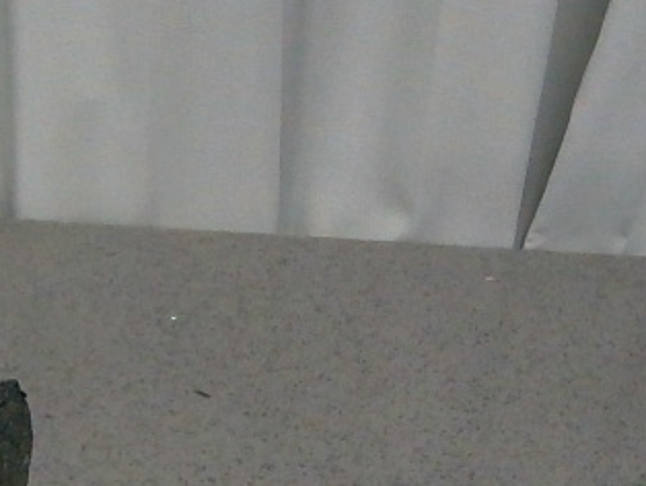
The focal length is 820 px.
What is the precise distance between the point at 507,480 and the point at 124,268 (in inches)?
11.96

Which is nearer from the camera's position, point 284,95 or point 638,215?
point 284,95

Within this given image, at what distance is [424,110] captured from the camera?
0.591 meters

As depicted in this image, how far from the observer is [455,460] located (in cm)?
46.4

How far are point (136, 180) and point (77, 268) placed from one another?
0.265ft

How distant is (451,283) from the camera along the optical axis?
2.015ft

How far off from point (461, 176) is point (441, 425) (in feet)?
0.676

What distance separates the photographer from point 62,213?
2.073 ft

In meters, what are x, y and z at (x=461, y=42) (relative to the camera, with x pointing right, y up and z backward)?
(0.093, 0.134, -0.558)

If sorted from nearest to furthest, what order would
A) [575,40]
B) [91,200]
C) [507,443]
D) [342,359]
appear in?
1. [507,443]
2. [342,359]
3. [575,40]
4. [91,200]

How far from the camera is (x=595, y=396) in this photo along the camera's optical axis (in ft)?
1.713

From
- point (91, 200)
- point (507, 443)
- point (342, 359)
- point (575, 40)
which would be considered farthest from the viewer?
point (91, 200)

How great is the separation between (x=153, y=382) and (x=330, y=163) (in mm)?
219

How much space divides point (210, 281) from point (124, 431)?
156 mm

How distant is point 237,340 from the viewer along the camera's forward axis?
536 millimetres

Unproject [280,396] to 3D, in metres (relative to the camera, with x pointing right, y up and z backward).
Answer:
(-0.026, -0.093, -0.495)

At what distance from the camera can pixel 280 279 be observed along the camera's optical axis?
0.597 metres

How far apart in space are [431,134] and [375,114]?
43 millimetres

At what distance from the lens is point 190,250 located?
620 millimetres

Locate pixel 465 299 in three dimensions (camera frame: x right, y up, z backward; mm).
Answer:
(103, -41, -598)

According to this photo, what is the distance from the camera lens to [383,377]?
518 mm

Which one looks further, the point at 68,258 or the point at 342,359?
the point at 68,258

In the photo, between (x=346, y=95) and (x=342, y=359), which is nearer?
(x=342, y=359)
